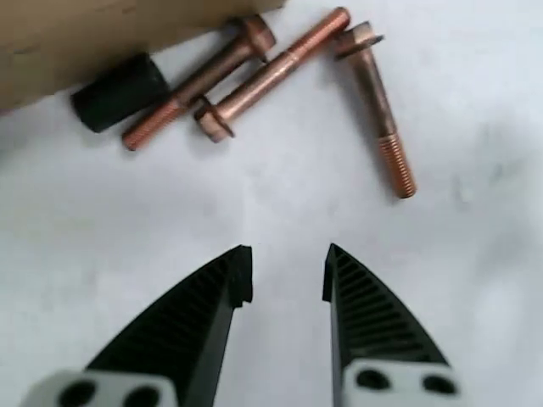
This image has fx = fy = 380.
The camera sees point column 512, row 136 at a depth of 192 mm.
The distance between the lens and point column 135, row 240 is 189 mm.
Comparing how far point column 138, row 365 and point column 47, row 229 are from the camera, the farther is point column 47, row 229.
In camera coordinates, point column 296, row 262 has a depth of 193 mm.
